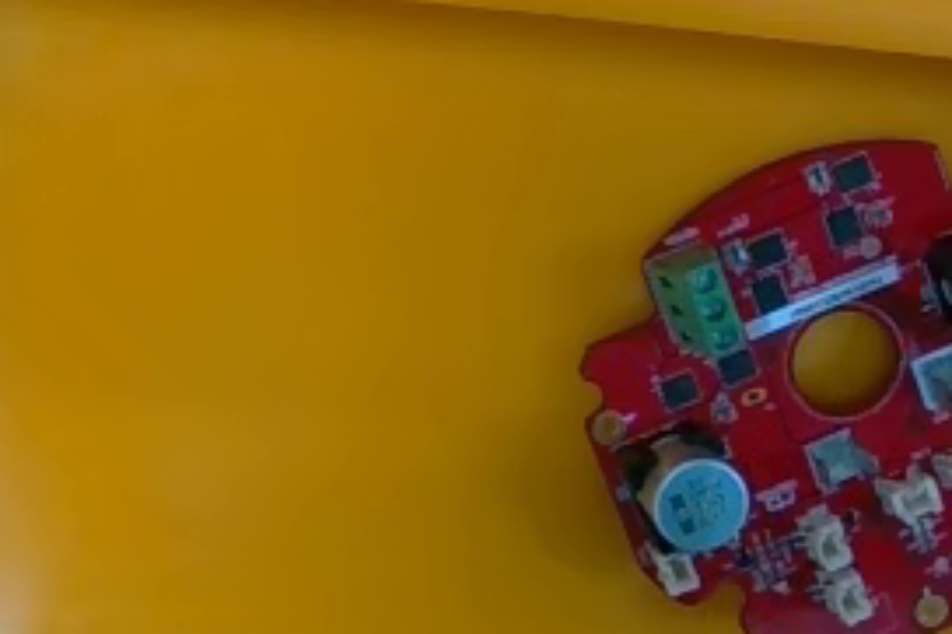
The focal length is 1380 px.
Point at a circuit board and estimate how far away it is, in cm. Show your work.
Pixel: (852, 394)
Edge pixels: (774, 164), (939, 630)
Apparent span = √((939 − 774)² + (630 − 164)²) = 494 px
Physical span ≈ 8.9 cm
Depth = focal length × physical span / apparent span = 1380 × 8.9 / 494 = 24.9 cm
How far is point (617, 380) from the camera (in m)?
0.235
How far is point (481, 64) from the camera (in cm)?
22.3
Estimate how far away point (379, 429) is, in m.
0.243
